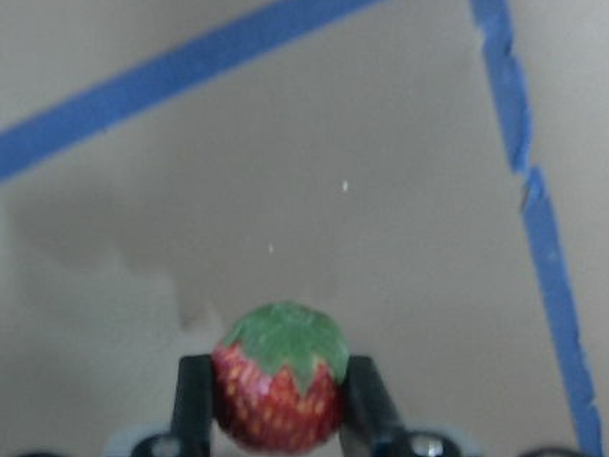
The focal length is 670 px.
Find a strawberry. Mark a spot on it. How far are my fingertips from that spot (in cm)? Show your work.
Where the fingertips would meet: pixel (278, 398), depth: about 15.9 cm
Strawberry: pixel (281, 359), depth: about 13.3 cm
Forward = object depth - fingertip depth = 13.3 - 15.9 = -2.6 cm
Right of the fingertips: about -0.1 cm
Down from the fingertips: about -1.4 cm
Total distance = sqrt(forward^2 + right^2 + down^2) = sqrt((-2.6)^2 + (-0.1)^2 + (-1.4)^2) = 3.0 cm
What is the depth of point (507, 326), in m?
0.181
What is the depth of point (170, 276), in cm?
15.3
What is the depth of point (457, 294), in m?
0.174
